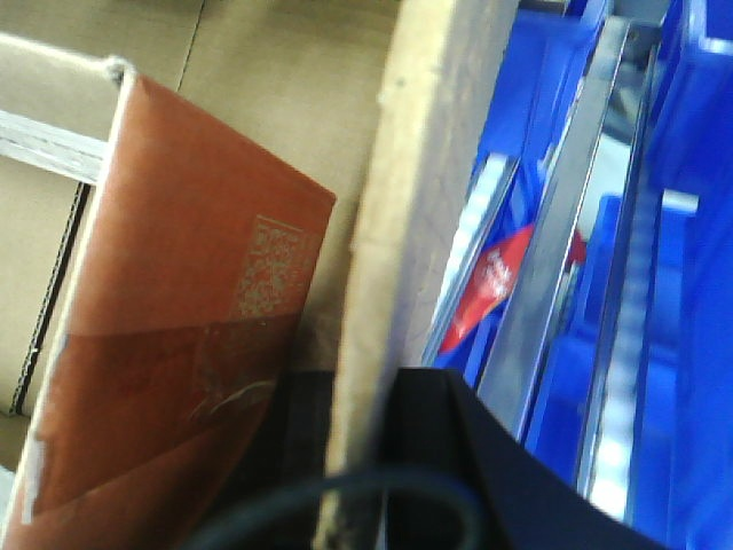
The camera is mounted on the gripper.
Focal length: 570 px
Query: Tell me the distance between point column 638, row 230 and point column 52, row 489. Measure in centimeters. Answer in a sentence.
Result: They're about 59.4 cm apart.
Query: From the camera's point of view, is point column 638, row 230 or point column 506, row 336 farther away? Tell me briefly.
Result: Looks like point column 638, row 230.
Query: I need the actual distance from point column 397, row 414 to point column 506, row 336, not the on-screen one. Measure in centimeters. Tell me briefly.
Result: Best guess: 38.4 cm.
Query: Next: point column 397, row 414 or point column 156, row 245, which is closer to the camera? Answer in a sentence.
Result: Point column 397, row 414 is the nearer one.
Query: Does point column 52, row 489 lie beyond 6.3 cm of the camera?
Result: Yep.
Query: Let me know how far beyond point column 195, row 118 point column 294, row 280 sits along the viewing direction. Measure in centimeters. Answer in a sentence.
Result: Point column 294, row 280 sits 10.0 cm further back.
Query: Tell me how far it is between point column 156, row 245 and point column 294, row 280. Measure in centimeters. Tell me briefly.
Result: Just about 10.5 cm.
